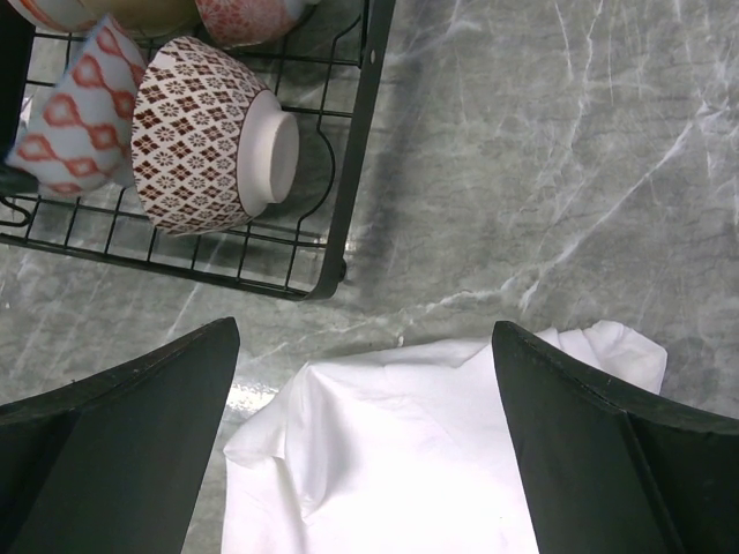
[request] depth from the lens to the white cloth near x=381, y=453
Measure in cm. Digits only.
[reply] 30.3
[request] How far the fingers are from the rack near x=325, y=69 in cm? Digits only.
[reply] 25.3
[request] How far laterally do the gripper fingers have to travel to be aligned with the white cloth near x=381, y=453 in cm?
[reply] 0.7 right
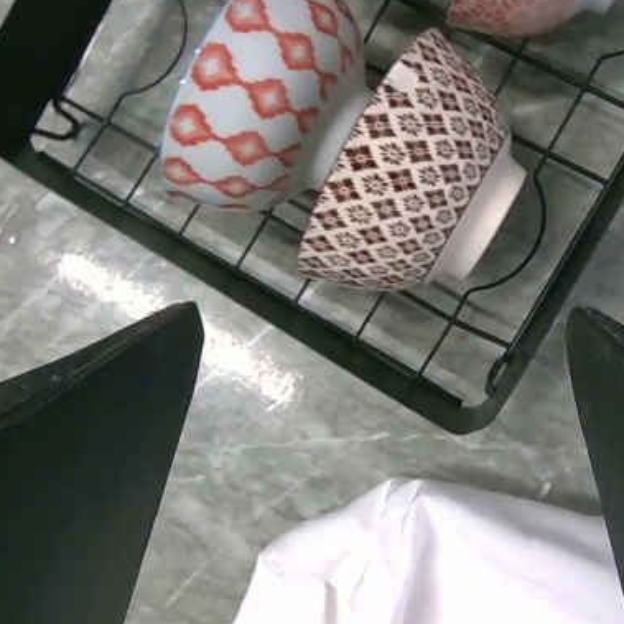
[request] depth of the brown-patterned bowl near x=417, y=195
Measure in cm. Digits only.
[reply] 22.6
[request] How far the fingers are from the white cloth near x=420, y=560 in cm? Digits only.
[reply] 20.5
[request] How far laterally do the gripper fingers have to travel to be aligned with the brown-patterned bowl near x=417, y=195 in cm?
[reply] 1.0 right
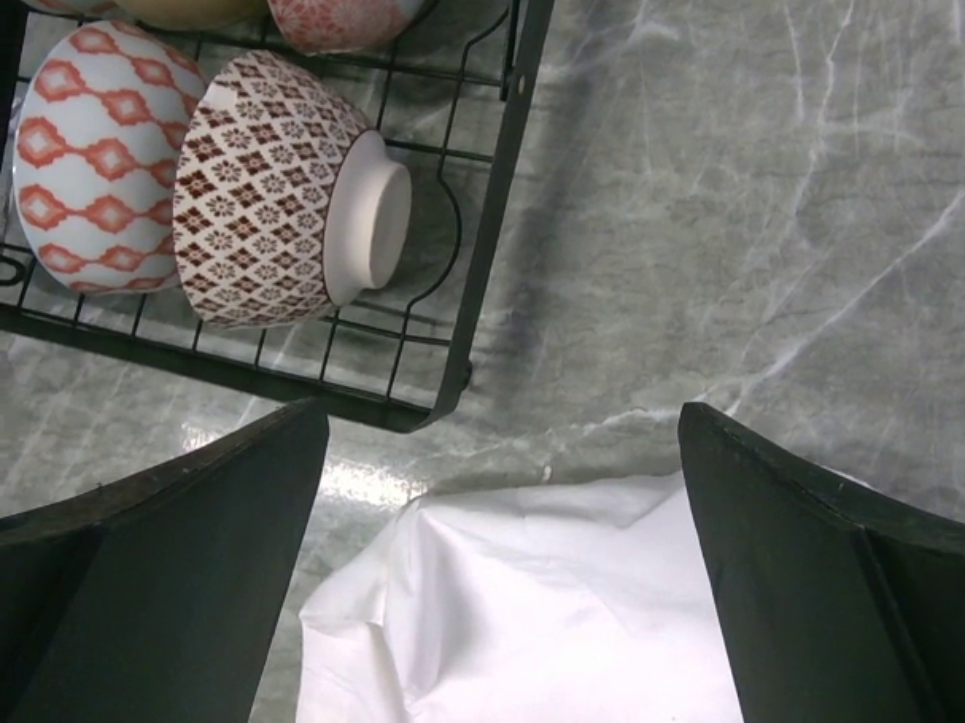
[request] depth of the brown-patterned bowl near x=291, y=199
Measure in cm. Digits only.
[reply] 22.1
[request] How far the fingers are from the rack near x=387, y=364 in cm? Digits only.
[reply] 19.0
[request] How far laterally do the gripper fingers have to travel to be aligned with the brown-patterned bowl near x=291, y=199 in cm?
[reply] 7.7 left
